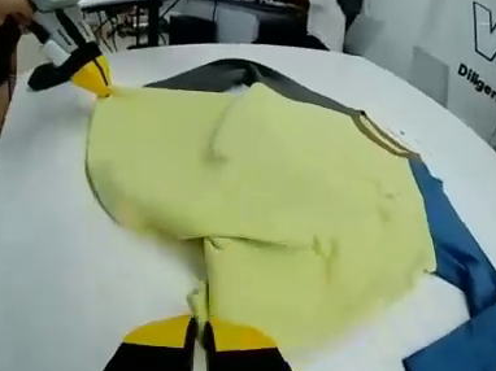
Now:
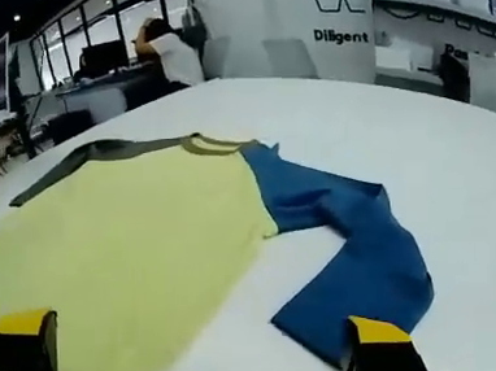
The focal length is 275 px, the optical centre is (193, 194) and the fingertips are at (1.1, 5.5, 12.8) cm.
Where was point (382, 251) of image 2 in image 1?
[485, 347]
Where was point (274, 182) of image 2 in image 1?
[438, 217]
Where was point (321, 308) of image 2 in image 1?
out of view
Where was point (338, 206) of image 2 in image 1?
[478, 283]
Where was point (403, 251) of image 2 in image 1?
[495, 358]
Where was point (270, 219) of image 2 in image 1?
[433, 254]
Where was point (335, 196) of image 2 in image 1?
[478, 270]
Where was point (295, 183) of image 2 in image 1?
[453, 232]
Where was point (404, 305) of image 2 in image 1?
out of view
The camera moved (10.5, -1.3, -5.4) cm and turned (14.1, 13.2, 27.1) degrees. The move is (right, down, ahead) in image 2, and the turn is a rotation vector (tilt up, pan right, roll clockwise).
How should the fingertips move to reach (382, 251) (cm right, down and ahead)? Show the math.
Same point in image 1: (485, 347)
Lens distortion: too large to triangulate
Depth by eye: about 19.1 cm
Right of the camera: about 16.2 cm
Down from the camera: about 4.9 cm
Offset = (right, down, depth) - fingertips = (16.2, 4.9, 19.1) - (1.1, 5.5, 12.8) = (15.1, -0.6, 6.3) cm
Would closing now pinch that exact spot? no
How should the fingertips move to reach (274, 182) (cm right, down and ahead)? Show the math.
Same point in image 1: (438, 217)
Lens distortion: too large to triangulate
Depth by eye: about 31.7 cm
Right of the camera: about 9.7 cm
Down from the camera: about -1.4 cm
Offset = (right, down, depth) - fingertips = (9.7, -1.4, 31.7) - (1.1, 5.5, 12.8) = (8.6, -6.9, 18.9) cm
Would closing now pinch that exact spot? no
